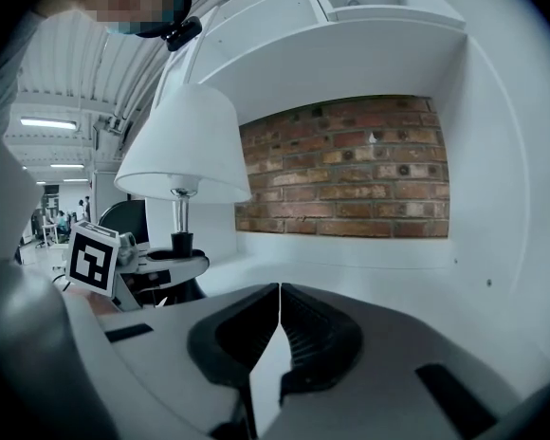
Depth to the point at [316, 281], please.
around 318 mm
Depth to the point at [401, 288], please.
around 223 mm
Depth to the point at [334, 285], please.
around 289 mm
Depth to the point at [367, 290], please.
around 248 mm
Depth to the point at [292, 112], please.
around 460 mm
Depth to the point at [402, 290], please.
around 216 mm
